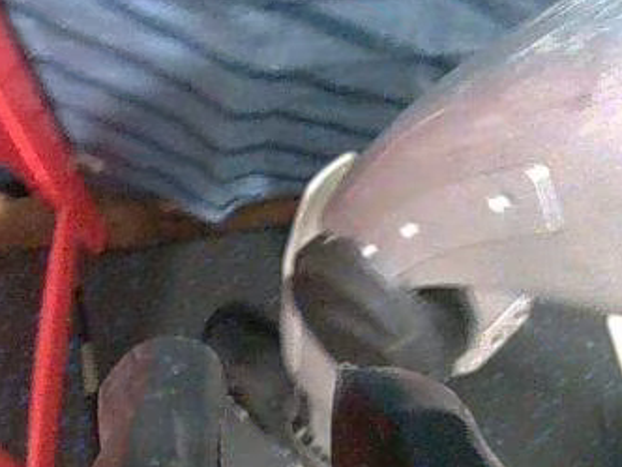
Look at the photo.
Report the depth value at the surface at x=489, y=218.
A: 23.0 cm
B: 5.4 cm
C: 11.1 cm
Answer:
A
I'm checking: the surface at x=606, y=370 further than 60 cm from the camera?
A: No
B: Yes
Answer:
B
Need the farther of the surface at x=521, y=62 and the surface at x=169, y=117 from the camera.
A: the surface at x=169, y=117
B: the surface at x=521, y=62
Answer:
A
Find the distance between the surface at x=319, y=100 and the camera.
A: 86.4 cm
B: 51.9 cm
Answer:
B
